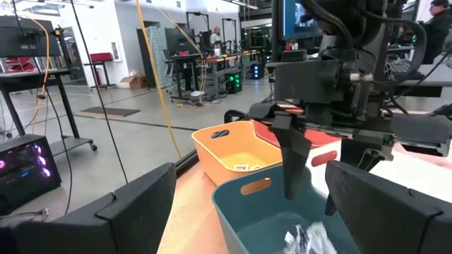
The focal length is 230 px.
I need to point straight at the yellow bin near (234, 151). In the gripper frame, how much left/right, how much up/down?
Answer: Right: 0.2 inches, then down: 7.0 inches
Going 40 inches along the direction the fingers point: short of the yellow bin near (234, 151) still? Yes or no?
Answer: No
